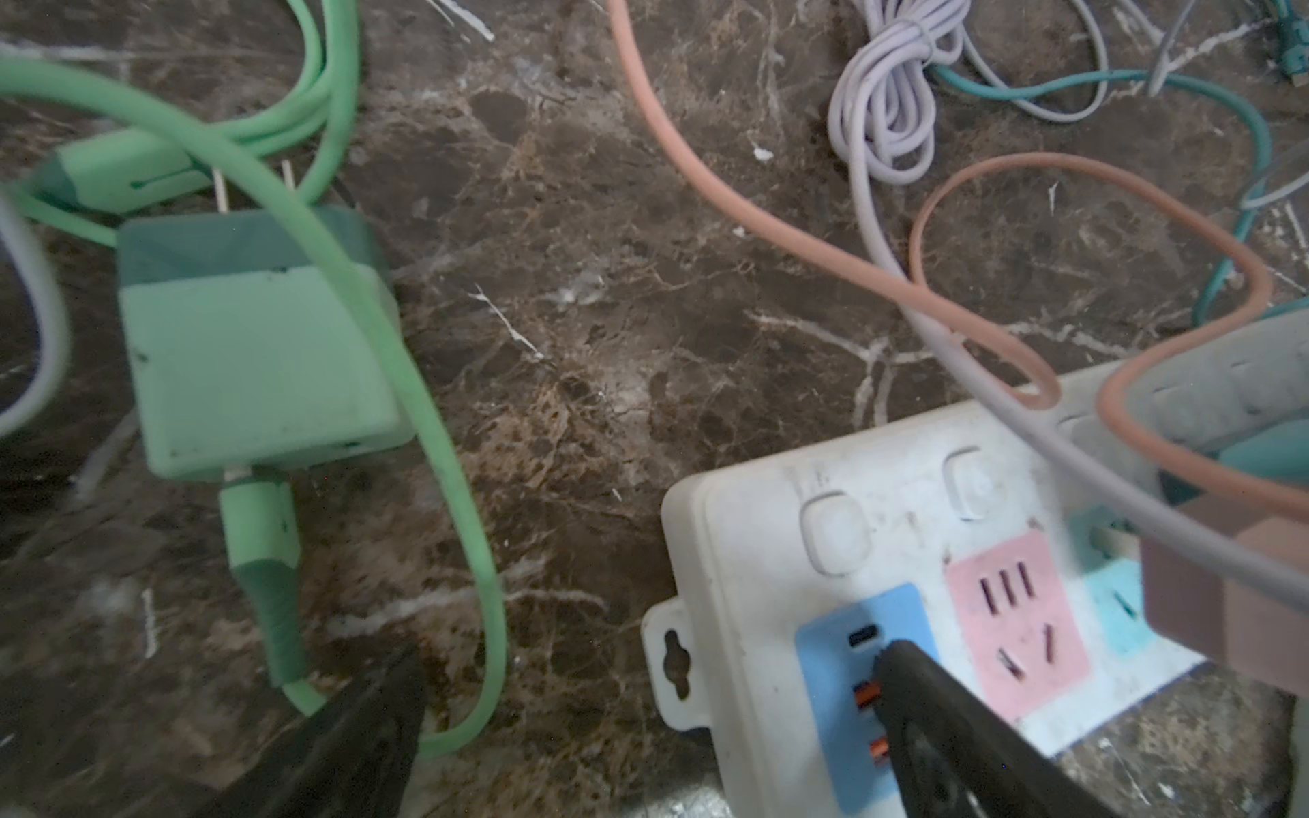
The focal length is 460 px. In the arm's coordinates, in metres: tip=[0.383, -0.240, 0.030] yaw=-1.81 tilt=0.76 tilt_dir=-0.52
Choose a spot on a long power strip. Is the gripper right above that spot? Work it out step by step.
Long power strip: pixel (911, 529)
Going straight down, the gripper lands at: (623, 650)
Error right in the image ≈ 0.062 m
Error up in the image ≈ 0.026 m
Image right, in the arm's axes = (cos(yaw), sin(yaw)) = (cos(-1.81), sin(-1.81)) = (-0.237, -0.972)
Image up, in the arm's axes = (-sin(yaw), cos(yaw)) = (0.972, -0.237)
Move = error right × image right + error up × image up = 0.062 × (-0.237, -0.972) + 0.026 × (0.972, -0.237) = (0.011, -0.066) m
New position = tip + move = (0.383, -0.240) + (0.011, -0.066) = (0.394, -0.306) m
Length of the move = √(0.011² + (-0.066)²) = 0.067 m
Lined up (within 0.02 m)? 0.067 ≥ 0.02, so no
